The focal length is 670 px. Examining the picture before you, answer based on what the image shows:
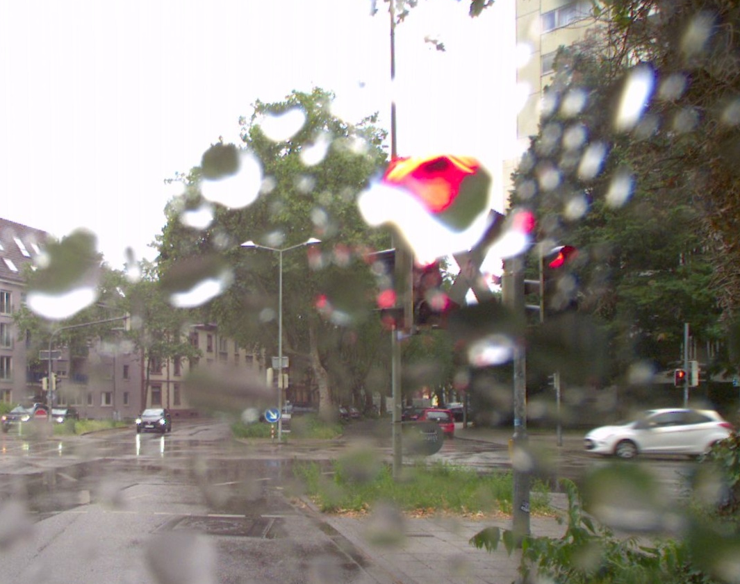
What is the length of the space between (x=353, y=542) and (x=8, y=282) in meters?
53.2

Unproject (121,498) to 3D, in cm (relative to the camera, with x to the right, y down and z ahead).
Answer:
(-372, 304, 943)

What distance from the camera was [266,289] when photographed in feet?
125

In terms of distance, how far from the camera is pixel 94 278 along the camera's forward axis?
53.1 meters

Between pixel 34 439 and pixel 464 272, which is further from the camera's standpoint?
pixel 34 439

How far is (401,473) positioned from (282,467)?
1625cm

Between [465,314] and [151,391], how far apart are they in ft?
222

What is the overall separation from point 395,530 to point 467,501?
2399mm

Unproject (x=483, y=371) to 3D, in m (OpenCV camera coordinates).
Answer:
(6.30, 4.88, 43.89)

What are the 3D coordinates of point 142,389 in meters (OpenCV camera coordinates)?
(-24.14, 9.86, 68.51)

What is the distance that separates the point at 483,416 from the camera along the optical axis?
4840 centimetres

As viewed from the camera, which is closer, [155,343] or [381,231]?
[381,231]

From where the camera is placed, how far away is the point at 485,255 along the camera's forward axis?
7.85m

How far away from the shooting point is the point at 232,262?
34140 millimetres

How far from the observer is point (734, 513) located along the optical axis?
391cm

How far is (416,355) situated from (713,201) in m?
3.91

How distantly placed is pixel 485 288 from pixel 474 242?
1.62 ft

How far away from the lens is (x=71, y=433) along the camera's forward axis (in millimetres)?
31510

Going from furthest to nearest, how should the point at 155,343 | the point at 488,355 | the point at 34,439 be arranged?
1. the point at 155,343
2. the point at 488,355
3. the point at 34,439

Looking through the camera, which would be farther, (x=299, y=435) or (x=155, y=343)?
(x=155, y=343)

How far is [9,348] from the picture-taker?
50688mm

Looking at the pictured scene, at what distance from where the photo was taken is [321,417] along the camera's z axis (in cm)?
3645

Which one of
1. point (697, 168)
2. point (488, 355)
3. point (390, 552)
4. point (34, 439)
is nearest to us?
point (697, 168)
